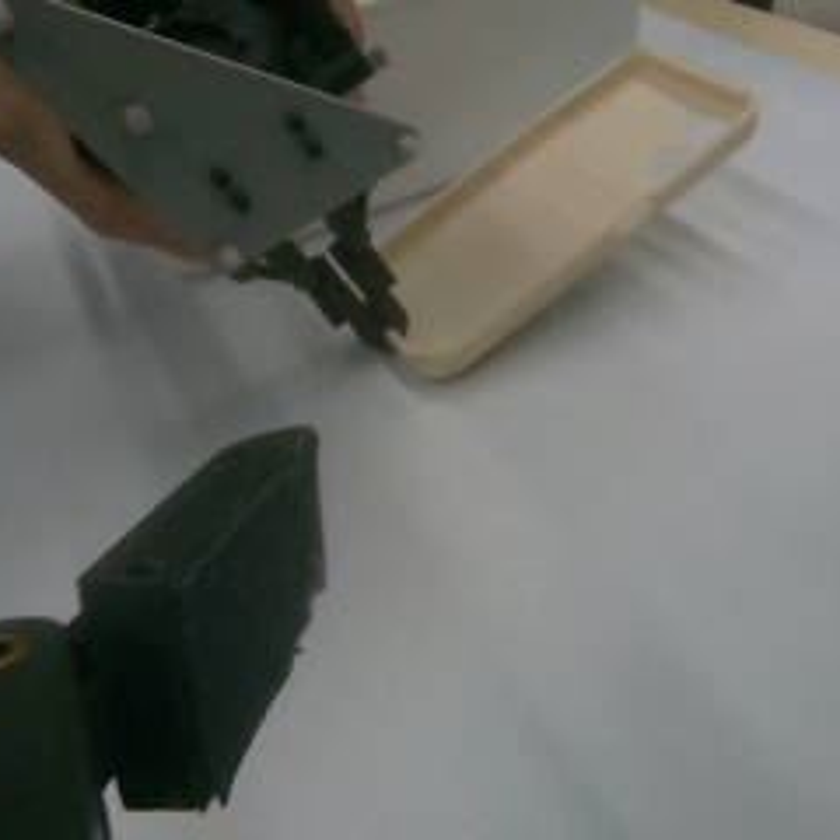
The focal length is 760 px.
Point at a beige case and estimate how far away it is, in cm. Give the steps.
Position in the image: (533, 218)
Edge pixels: (411, 313), (716, 78)
Apparent span = sqrt((716 - 411)**2 + (313 - 78)**2) = 385 px
Actual span ~ 15.7 cm
Distance from the camera = focal length * actual span / apparent span = 760 * 15.7 / 385 = 31.0 cm
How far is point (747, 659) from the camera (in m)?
0.202
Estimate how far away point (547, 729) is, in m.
0.193
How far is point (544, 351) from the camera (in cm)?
29.4
